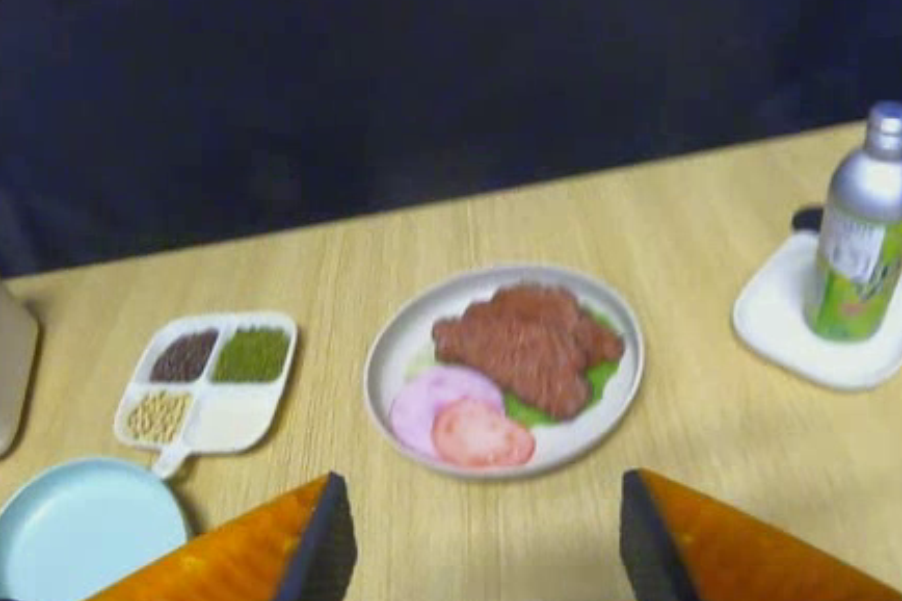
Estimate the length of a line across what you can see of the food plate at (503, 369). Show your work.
Actual size ≈ 20.5 cm
Opposite edges: (364, 372), (641, 372)
Size in pixels = 641 - 364 = 277 px
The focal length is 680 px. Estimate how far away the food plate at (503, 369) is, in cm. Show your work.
Depth = focal length × actual size / size in pixels = 680 × 20.5 / 277 = 50.3 cm
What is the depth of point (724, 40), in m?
0.657
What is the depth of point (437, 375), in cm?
48.1
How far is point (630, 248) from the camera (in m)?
0.593
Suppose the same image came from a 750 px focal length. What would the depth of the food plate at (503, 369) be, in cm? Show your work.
Depth = focal length × actual size / size in pixels = 750 × 20.5 / 277 = 55.5 cm
